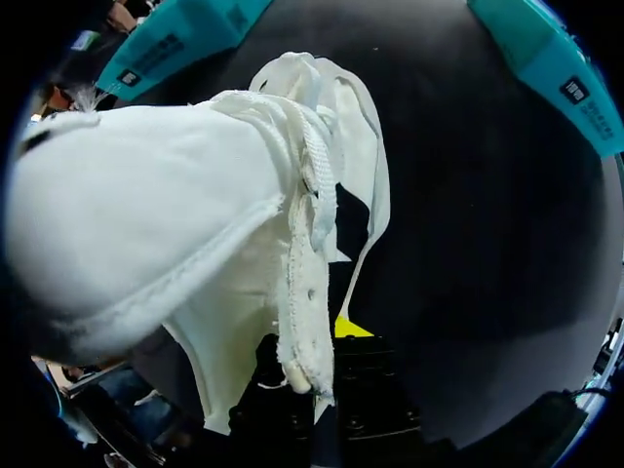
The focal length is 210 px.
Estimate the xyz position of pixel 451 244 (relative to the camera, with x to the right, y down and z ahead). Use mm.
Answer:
(108, 4, 152)

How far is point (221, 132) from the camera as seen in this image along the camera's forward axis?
6.4cm

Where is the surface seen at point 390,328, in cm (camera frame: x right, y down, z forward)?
(5.7, 7.7, 16.2)

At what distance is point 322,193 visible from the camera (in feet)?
0.256

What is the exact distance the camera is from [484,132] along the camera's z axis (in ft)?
0.461

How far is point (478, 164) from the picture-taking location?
0.144 metres

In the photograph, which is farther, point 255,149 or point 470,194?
point 470,194

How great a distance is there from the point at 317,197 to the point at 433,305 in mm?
145

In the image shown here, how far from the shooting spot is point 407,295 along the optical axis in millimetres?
159

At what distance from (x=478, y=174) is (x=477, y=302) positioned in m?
0.120

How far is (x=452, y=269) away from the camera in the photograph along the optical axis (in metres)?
0.152

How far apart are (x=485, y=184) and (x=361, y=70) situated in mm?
169

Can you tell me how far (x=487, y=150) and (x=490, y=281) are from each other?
0.418 feet

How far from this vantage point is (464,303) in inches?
5.90

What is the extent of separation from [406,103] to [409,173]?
0.074 meters

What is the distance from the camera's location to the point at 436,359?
6.07 inches

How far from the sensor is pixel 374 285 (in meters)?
0.163

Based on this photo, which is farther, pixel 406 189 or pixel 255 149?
pixel 406 189

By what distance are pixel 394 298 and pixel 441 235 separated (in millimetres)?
67

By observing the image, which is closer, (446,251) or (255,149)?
(255,149)

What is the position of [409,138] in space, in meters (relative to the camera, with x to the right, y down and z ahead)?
(0.074, -0.089, 0.155)
